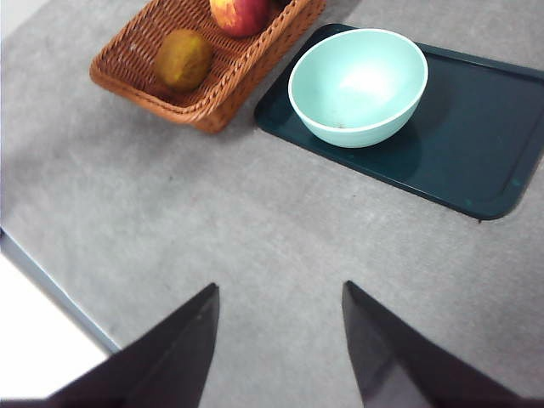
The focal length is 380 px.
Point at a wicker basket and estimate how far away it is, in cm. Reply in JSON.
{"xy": [204, 102], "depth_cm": 36.6}
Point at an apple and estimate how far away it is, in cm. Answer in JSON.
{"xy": [240, 13], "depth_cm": 43.2}
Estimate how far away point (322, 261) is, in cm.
32.8
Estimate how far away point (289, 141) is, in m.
0.40
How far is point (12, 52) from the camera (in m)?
0.63
